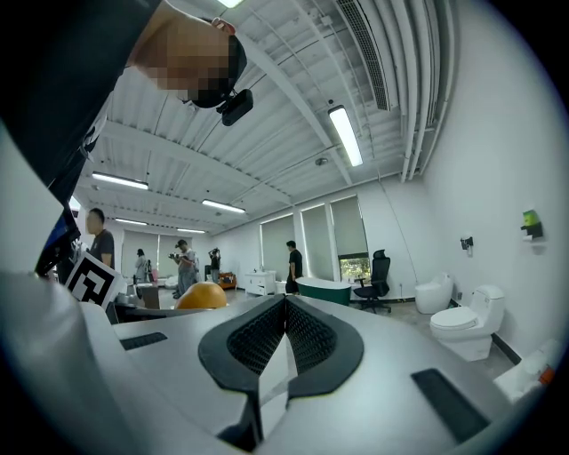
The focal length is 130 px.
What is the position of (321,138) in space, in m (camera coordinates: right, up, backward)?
(0.464, 1.203, -1.557)

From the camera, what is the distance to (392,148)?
182.7 cm

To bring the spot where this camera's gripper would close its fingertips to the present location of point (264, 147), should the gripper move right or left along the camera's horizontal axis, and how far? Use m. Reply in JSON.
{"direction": "left", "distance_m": 0.330}

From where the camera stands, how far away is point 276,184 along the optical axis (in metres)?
2.963

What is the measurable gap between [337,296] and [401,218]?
6.632 ft

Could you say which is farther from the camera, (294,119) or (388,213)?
(388,213)

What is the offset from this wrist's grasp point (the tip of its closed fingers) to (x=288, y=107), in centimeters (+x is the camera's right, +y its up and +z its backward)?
(3.1, 147.9, -116.3)

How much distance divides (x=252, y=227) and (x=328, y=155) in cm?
353.0

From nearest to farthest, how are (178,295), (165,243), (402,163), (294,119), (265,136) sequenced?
(294,119), (265,136), (402,163), (178,295), (165,243)

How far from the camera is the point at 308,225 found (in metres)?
3.624

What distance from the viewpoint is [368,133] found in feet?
5.239

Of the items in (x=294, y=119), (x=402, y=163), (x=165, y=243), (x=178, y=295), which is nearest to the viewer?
(x=294, y=119)

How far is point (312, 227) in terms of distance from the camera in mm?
3533

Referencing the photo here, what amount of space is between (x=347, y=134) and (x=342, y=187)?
1.605m

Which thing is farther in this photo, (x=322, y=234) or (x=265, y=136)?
(x=322, y=234)

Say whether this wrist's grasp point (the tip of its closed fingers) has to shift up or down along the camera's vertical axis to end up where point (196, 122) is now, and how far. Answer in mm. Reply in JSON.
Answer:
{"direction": "up", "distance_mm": 1389}

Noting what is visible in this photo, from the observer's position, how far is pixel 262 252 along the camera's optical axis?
4.443 metres

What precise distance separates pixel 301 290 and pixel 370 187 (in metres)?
2.723

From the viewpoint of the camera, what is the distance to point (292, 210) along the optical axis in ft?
12.817

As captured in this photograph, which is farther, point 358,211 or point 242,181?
point 358,211

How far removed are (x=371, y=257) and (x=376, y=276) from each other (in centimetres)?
52.5

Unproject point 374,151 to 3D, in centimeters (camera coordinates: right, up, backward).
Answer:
(157.4, 137.7, -194.8)

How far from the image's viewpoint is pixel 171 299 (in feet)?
10.046

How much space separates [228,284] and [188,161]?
14.419 ft

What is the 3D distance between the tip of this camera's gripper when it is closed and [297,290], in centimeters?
305.2

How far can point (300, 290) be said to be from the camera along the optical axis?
2.610 meters

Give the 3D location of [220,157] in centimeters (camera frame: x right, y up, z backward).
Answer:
(-108.3, 117.4, -194.2)
